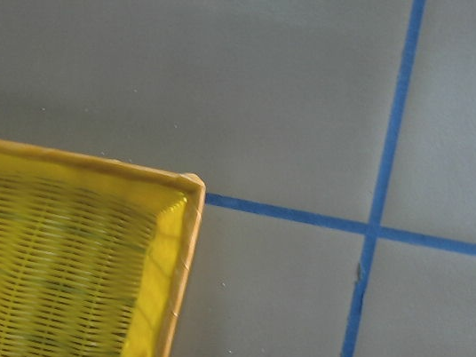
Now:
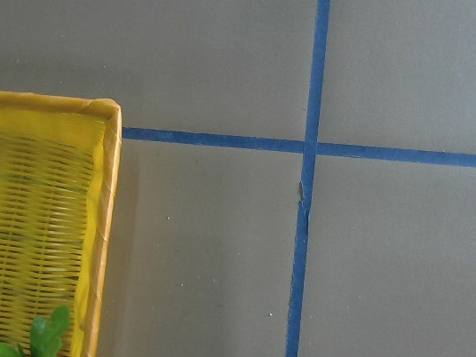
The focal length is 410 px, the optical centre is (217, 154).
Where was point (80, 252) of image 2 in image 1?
[130, 310]
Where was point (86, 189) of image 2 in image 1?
[143, 247]
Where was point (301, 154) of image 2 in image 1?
[363, 236]
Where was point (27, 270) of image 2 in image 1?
[74, 323]
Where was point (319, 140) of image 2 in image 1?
[381, 224]
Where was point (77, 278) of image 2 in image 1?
[124, 335]
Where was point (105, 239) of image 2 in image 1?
[175, 314]
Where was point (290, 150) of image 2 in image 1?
[353, 231]
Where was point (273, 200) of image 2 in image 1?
[330, 277]
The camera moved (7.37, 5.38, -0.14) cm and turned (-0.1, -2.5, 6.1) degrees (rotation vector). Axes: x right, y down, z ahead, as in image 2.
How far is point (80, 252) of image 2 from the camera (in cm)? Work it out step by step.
Match in image 1: (130, 310)
Lens distortion: small
Without the rotation = (130, 310) rotated by (0.1, 2.5, -6.1) degrees = (165, 315)
Disparity in x = 165 - 80 = 85 px
Pixels from centre = 165 - 217 = -52 px
Depth = (focal length · move right - pixels from centre · move ahead) / disparity = (410 · 7.37 - (-52) · (-0.14)) / 85 = (3021.7 - 7.28) / 85 = 3014.42 / 85 = 35.5 cm
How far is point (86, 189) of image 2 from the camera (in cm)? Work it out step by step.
Match in image 1: (143, 247)
Lens distortion: small
Without the rotation = (143, 247) rotated by (0.1, 2.5, -6.1) degrees = (171, 252)
Disparity in x = 171 - 86 = 85 px
Pixels from centre = 171 - 217 = -46 px
Depth = (focal length · move right - pixels from centre · move ahead) / disparity = (410 · 7.37 - (-46) · (-0.14)) / 85 = (3021.7 - 6.44) / 85 = 3015.26 / 85 = 35.5 cm
